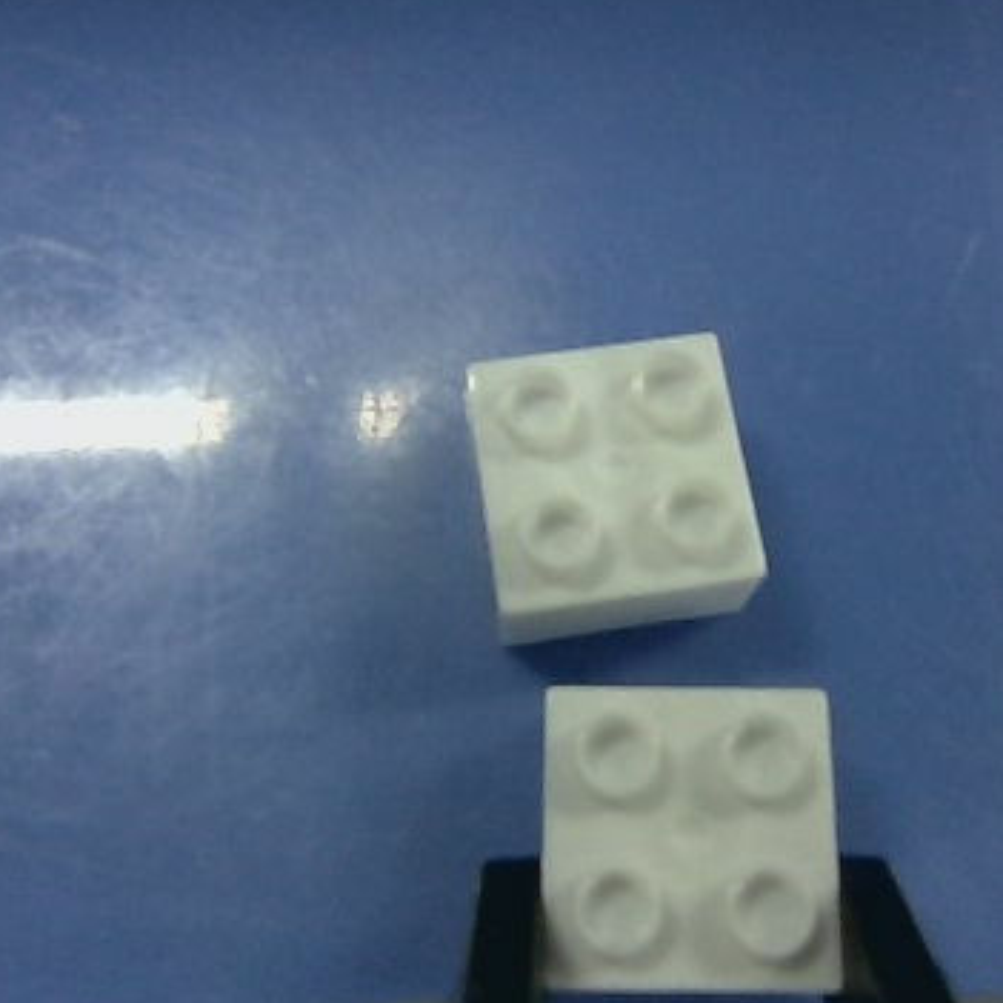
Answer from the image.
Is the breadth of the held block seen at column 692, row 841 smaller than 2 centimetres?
No

